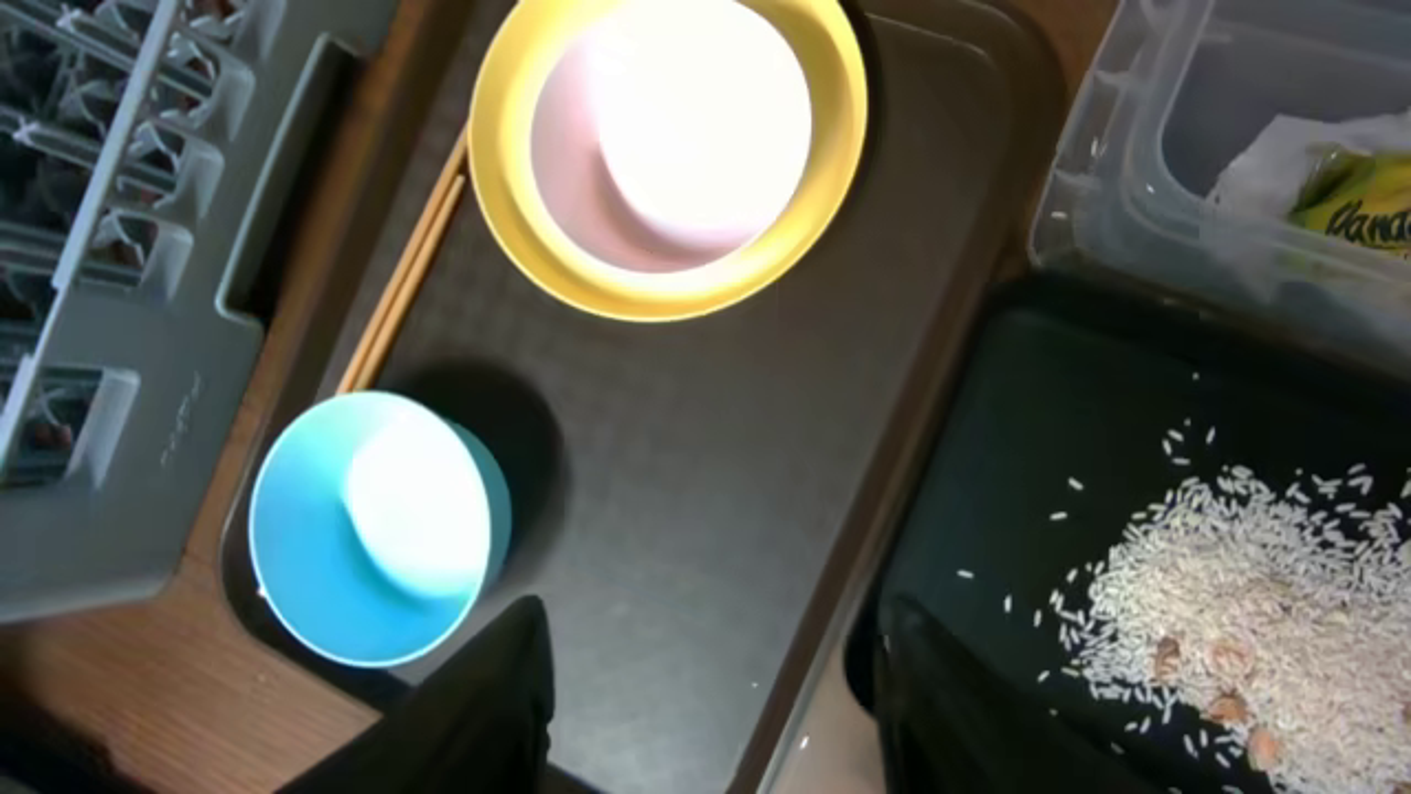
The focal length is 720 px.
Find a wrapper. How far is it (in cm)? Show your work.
Location: (1345, 199)
Opposite edges: (1350, 153), (1350, 241)
Size in the image = 241 - 153 = 88 px
True size ≈ 3.1 cm
Distance from the camera = focal length × true size / size in the image = 720 × 3.1 / 88 = 25.4 cm
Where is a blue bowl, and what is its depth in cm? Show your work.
Location: (378, 530)
Opposite edges: (292, 633), (451, 422)
Size in the image = √((451 - 292)² + (633 - 422)²) = 264 px
True size ≈ 12.0 cm
Distance from the camera = focal length × true size / size in the image = 720 × 12.0 / 264 = 32.7 cm
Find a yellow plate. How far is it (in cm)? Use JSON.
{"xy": [512, 210], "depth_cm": 33.9}
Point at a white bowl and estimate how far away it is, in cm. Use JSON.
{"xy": [671, 111], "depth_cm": 33.2}
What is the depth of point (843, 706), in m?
0.31
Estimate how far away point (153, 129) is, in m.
0.30
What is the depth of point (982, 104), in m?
0.31
